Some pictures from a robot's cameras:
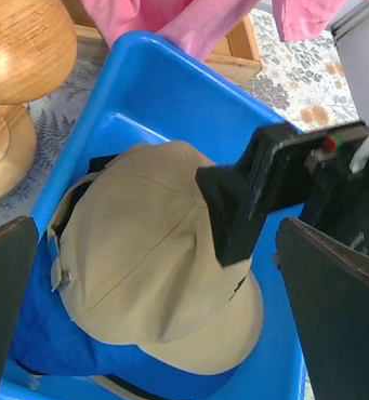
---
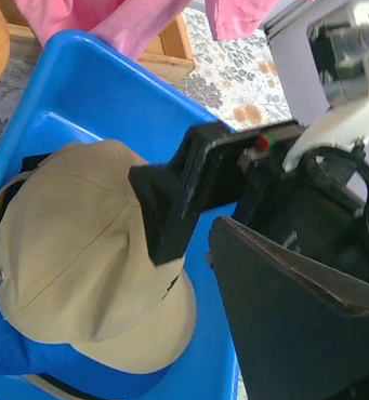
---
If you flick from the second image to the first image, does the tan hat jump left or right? right
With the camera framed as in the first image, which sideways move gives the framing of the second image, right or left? right
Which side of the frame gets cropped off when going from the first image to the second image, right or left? left
